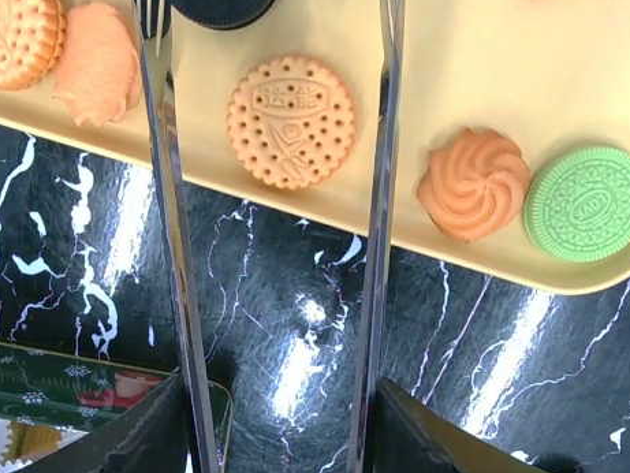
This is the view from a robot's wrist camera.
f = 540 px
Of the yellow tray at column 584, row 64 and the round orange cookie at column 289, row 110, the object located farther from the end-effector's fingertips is the yellow tray.
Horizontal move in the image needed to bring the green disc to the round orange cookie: left.
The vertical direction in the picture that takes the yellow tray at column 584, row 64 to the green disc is down.
